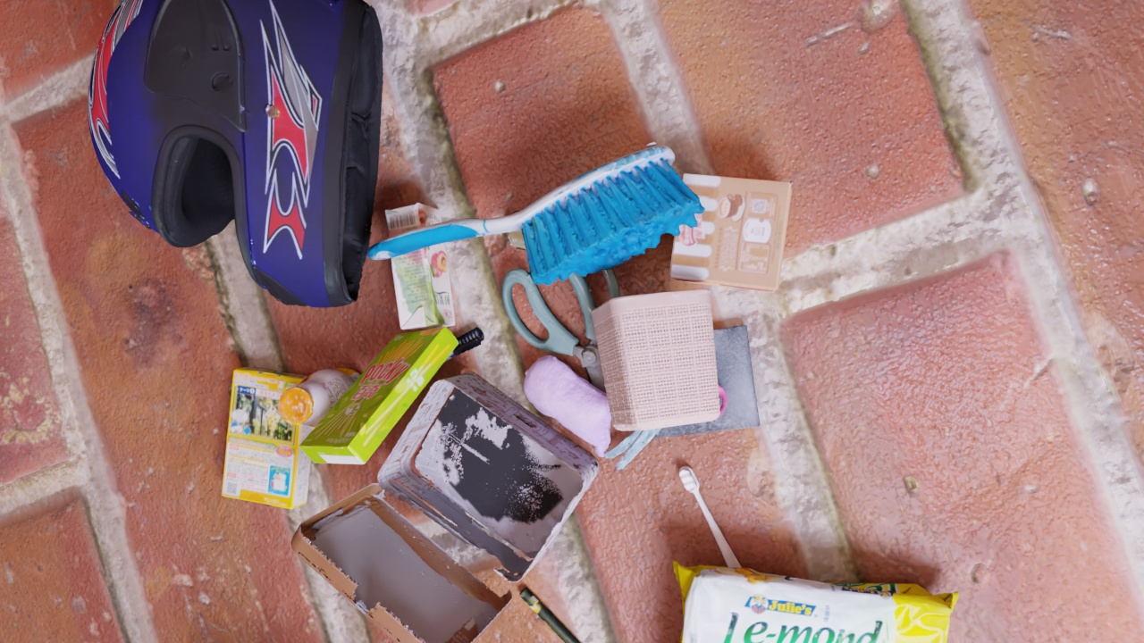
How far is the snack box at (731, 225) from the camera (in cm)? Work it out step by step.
Edges: (737, 177), (724, 286)
Physical size ≈ 9.9 cm
Apparent size = sqrt((737 - 724)^2 + (286 - 177)^2) = 110 px
Focal length ≈ 820 px
Distance from the camera = focal length * physical size / apparent size = 820 * 9.9 / 110 = 73.8 cm
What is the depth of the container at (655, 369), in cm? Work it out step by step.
Edges: (650, 293), (663, 427)
Physical size ≈ 11.7 cm
Apparent size = sqrt((663 - 650)^2 + (427 - 293)^2) = 135 px
Distance from the camera = focal length * physical size / apparent size = 820 * 11.7 / 135 = 71.1 cm
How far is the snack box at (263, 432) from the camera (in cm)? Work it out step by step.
Edges: (276, 373), (265, 505)
Physical size ≈ 14.2 cm
Apparent size = sqrt((276 - 265)^2 + (505 - 373)^2) = 132 px
Distance from the camera = focal length * physical size / apparent size = 820 * 14.2 / 132 = 88.2 cm
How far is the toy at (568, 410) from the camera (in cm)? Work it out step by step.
Edges: (525, 372), (610, 437)
Physical size ≈ 10.3 cm
Apparent size = sqrt((610 - 525)^2 + (437 - 372)^2) = 107 px
Distance from the camera = focal length * physical size / apparent size = 820 * 10.3 / 107 = 78.9 cm
